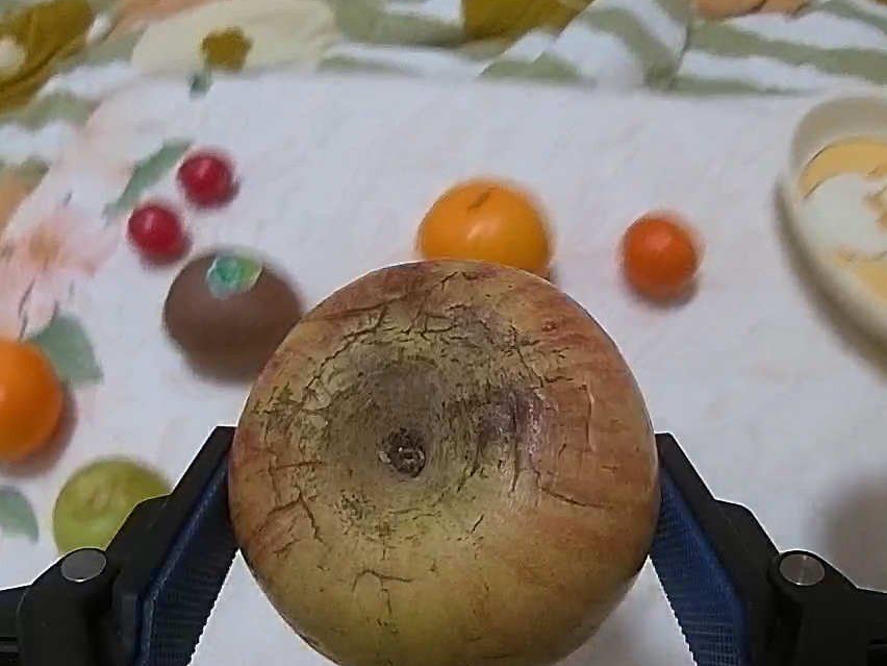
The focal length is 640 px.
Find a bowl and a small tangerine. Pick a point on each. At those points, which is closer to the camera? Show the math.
Bowl: at (815, 136), depth ≈ 32.3 cm
Small tangerine: at (659, 257), depth ≈ 26.6 cm
Compare the depths: 26.6 < 32.3
Closer to the camera: small tangerine
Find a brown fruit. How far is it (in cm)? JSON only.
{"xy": [232, 315], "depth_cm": 25.2}
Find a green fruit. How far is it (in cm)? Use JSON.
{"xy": [107, 502], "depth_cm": 19.1}
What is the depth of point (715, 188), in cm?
32.7
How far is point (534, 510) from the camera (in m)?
0.08
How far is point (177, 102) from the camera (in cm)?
40.9
